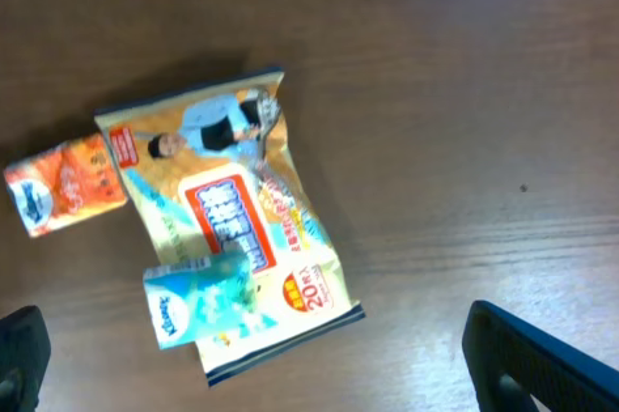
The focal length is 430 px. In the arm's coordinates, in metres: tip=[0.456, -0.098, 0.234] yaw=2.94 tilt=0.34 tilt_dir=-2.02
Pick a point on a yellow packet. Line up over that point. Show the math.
Yellow packet: at (198, 141)
Spot straight below the gripper: (230, 189)
Offset right in the picture ≈ -0.022 m
Offset up in the picture ≈ 0.033 m
Picture right, in the arm's axes = (cos(yaw), sin(yaw)) = (cos(2.94), sin(2.94)) = (-0.980, 0.200)
Picture up, in the arm's axes = (-sin(yaw), cos(yaw)) = (-0.200, -0.980)
Move = offset right · picture right + offset up · picture up = -0.022 · (-0.980, 0.200) + 0.033 · (-0.200, -0.980) = (0.015, -0.037) m
New position = tip + move = (0.456, -0.098) + (0.015, -0.037) = (0.471, -0.135) m
Length of the move = √(0.015² + (-0.037)²) = 0.040 m
Lined up before moving (within 0.02 m)? 0.040 ≥ 0.02, so no
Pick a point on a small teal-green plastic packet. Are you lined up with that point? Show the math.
Small teal-green plastic packet: at (200, 289)
Spot straight below the gripper: (230, 189)
Offset right in the picture ≈ -0.020 m
Offset up in the picture ≈ -0.065 m
Picture right, in the arm's axes = (cos(yaw), sin(yaw)) = (cos(2.94), sin(2.94)) = (-0.980, 0.200)
Picture up, in the arm's axes = (-sin(yaw), cos(yaw)) = (-0.200, -0.980)
Move = offset right · picture right + offset up · picture up = -0.020 · (-0.980, 0.200) + (-0.065) · (-0.200, -0.980) = (0.033, 0.060) m
New position = tip + move = (0.456, -0.098) + (0.033, 0.060) = (0.489, -0.038) m
Length of the move = √(0.033² + 0.060²) = 0.068 m
Lined up (within 0.02 m)? 0.068 ≥ 0.02, so no
